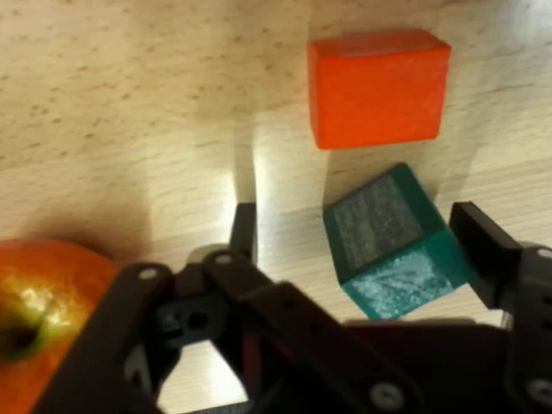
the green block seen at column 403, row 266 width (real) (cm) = 3.6
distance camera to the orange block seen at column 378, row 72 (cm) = 11.4
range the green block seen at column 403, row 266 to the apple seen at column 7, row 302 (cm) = 11.5
